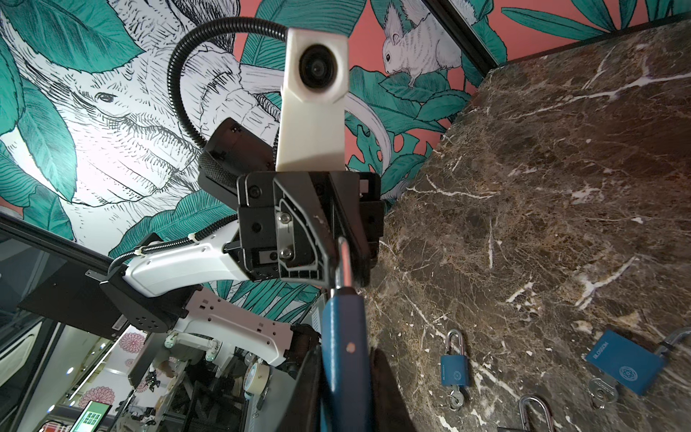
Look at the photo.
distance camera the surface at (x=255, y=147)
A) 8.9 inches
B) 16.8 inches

A)

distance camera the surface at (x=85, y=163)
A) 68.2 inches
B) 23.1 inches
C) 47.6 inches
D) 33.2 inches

B)

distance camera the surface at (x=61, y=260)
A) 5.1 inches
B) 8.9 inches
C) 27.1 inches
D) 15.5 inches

C)

